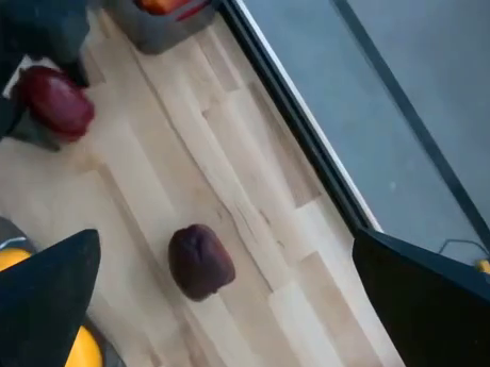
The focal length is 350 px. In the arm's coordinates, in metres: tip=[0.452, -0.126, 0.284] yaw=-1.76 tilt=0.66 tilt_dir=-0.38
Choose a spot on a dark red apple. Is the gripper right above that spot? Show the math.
Dark red apple: at (200, 262)
Going straight down, the gripper lands at: (176, 279)
Offset right in the picture ≈ 0.022 m
Offset up in the picture ≈ 0.015 m
Picture right, in the arm's axes = (cos(yaw), sin(yaw)) = (cos(-1.76), sin(-1.76)) = (-0.188, -0.982)
Picture up, in the arm's axes = (-sin(yaw), cos(yaw)) = (0.982, -0.188)
Move = offset right × picture right + offset up × picture up = 0.022 × (-0.188, -0.982) + 0.015 × (0.982, -0.188) = (0.011, -0.024) m
Goal = tip + move = (0.452, -0.126) + (0.011, -0.024) = (0.463, -0.150) m
Distance to move = √(0.011² + (-0.024)²) = 0.026 m
Lined up (within 0.02 m)? 0.026 ≥ 0.02, so no
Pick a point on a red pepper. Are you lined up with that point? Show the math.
Red pepper: at (51, 96)
Going straight down, the gripper lands at: (176, 279)
Offset right in the picture ≈ -0.118 m
Offset up in the picture ≈ 0.148 m
Picture right, in the arm's axes = (cos(yaw), sin(yaw)) = (cos(-1.76), sin(-1.76)) = (-0.188, -0.982)
Picture up, in the arm's axes = (-sin(yaw), cos(yaw)) = (0.982, -0.188)
Move = offset right × picture right + offset up × picture up = -0.118 × (-0.188, -0.982) + 0.148 × (0.982, -0.188) = (0.168, 0.088) m
Goal = tip + move = (0.452, -0.126) + (0.168, 0.088) = (0.620, -0.038) m
Distance to move = √(0.168² + 0.088²) = 0.190 m
Lined up (within 0.02 m)? 0.190 ≥ 0.02, so no
